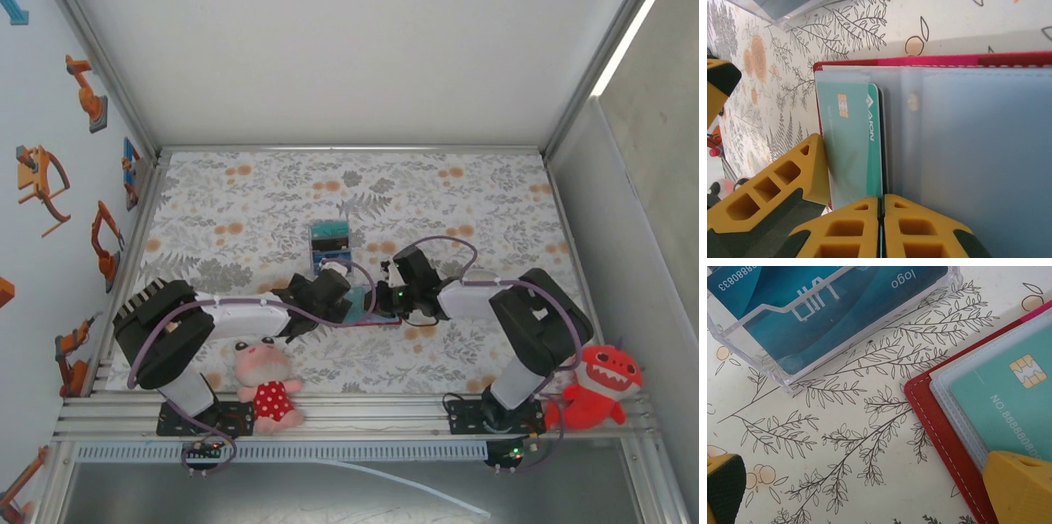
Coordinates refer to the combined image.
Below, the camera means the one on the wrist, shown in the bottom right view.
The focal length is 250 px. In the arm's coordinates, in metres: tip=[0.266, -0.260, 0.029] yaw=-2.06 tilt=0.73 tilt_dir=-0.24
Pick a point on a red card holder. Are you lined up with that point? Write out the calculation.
Red card holder: pixel (945, 432)
Going straight down, the gripper lands at: (875, 460)
Gap right in the picture ≈ 0.032 m
Gap up in the picture ≈ 0.012 m
Picture right, in the arm's axes = (cos(yaw), sin(yaw)) = (cos(-2.06), sin(-2.06)) = (-0.470, -0.883)
Picture up, in the arm's axes = (-sin(yaw), cos(yaw)) = (0.883, -0.470)
Move = gap right * picture right + gap up * picture up = 0.032 * (-0.470, -0.883) + 0.012 * (0.883, -0.470) = (-0.004, -0.034) m
New position = tip + move = (0.266, -0.260) + (-0.004, -0.034) = (0.262, -0.294) m
Distance to move = sqrt((-0.004)^2 + (-0.034)^2) = 0.034 m
Lined up (within 0.02 m)? 0.034 >= 0.02, so no
